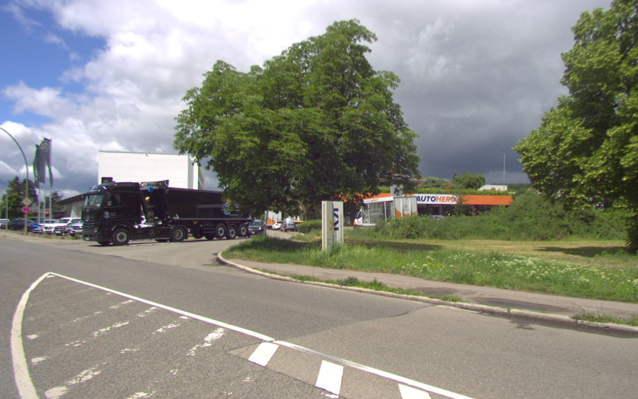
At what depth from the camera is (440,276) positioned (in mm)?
10494

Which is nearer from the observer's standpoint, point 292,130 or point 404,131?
point 292,130

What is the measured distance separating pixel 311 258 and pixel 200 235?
20.5 m

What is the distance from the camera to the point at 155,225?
27.7 meters

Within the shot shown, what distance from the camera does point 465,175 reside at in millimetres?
61706

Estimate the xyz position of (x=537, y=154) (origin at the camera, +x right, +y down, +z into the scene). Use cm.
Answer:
(1036, -206, 1963)

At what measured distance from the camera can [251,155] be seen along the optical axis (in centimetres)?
1569

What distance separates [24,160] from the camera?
4049 cm

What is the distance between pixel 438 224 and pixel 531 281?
879 inches

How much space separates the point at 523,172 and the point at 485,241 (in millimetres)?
10164

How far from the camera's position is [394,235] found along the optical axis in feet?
101

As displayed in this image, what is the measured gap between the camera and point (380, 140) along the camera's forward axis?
19.2 metres

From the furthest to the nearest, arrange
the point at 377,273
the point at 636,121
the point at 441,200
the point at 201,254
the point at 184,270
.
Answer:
the point at 441,200, the point at 201,254, the point at 636,121, the point at 184,270, the point at 377,273

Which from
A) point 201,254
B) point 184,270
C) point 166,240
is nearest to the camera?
point 184,270

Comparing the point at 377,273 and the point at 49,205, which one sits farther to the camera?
the point at 49,205

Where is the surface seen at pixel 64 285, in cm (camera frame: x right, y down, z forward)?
(-570, 188, 954)

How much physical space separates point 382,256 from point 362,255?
41.3 inches

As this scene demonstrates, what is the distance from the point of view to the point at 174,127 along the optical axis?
59.4ft

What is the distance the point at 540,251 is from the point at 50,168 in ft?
139

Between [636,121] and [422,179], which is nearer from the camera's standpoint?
[636,121]

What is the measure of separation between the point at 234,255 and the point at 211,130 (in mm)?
5182

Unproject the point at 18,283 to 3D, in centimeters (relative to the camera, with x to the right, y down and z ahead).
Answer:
(-686, 186, 975)

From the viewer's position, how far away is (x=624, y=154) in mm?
16325
